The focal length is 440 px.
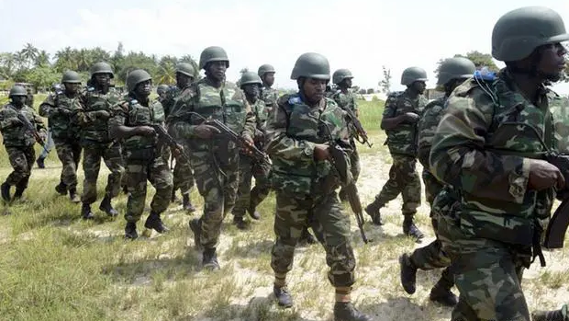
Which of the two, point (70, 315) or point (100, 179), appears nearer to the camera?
point (70, 315)

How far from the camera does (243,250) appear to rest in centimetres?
537

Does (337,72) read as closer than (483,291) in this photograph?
No

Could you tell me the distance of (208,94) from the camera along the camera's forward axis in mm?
4761

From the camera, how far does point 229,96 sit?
4886 millimetres

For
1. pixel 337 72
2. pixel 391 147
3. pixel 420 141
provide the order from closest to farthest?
pixel 420 141, pixel 391 147, pixel 337 72

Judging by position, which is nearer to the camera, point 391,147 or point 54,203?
point 391,147

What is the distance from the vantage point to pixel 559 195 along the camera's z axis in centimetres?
252

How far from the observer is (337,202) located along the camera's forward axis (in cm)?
367

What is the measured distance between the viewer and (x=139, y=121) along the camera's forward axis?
553 centimetres

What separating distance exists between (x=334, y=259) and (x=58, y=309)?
2168 millimetres

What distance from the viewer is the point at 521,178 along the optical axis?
7.04 ft

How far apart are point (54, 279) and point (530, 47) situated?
403 centimetres

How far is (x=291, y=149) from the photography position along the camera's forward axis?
136 inches

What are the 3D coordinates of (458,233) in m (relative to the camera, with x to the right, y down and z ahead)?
(0.97, 0.40, 2.48)

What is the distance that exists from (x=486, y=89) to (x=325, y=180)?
1.57 metres

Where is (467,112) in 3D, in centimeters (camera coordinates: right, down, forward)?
(94, -25, 229)

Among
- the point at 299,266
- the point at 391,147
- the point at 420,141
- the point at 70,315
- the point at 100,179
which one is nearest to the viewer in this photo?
the point at 70,315

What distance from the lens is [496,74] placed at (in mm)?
2454

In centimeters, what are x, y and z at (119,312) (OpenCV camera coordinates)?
(-138, 127, 371)

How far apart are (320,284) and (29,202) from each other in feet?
18.4

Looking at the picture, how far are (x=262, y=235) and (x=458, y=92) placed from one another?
3899 millimetres

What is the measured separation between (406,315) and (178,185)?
15.4 ft
